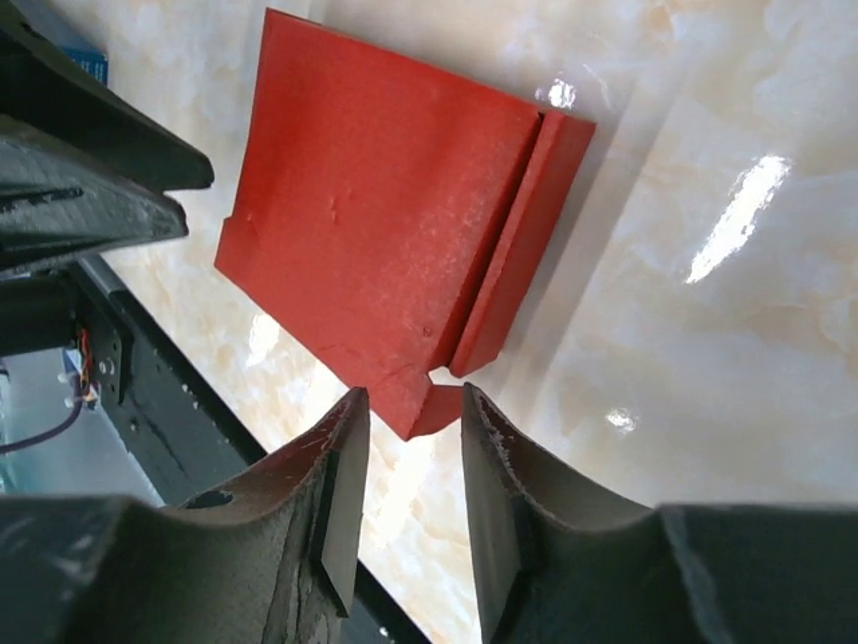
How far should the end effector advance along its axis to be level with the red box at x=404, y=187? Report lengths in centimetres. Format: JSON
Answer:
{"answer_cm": 5}
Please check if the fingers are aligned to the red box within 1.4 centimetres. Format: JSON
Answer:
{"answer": false}
